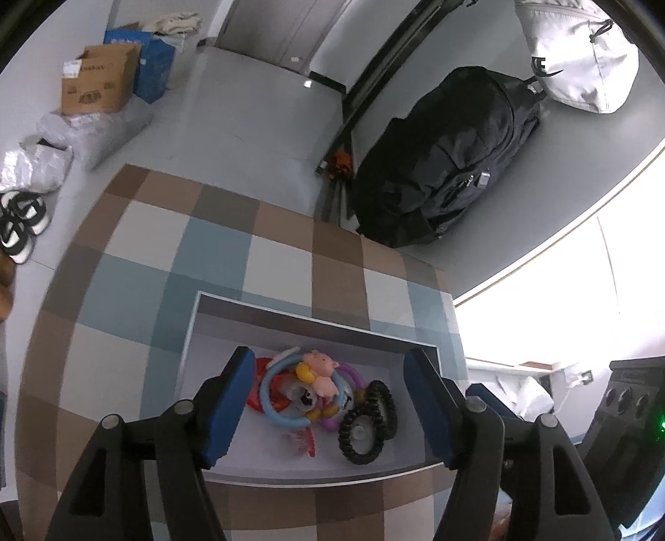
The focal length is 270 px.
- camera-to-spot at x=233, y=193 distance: 27cm.
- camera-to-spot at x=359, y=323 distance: 26cm.
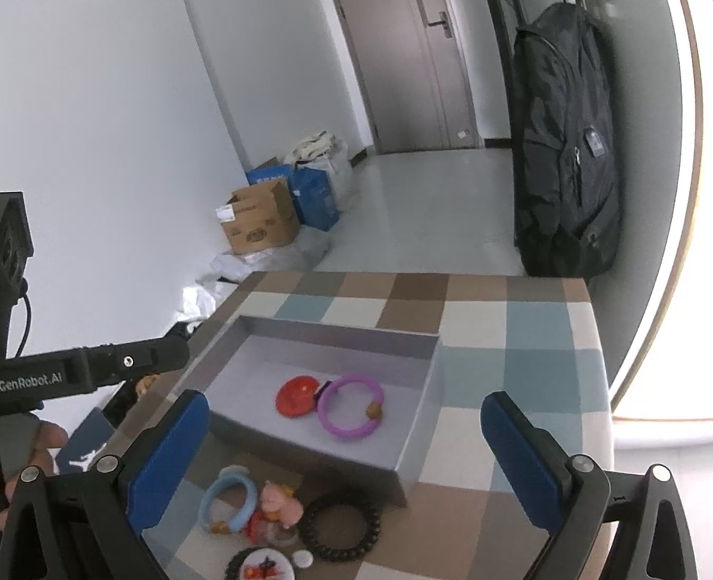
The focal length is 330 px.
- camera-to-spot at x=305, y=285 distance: 41cm.
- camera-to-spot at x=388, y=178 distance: 200cm.
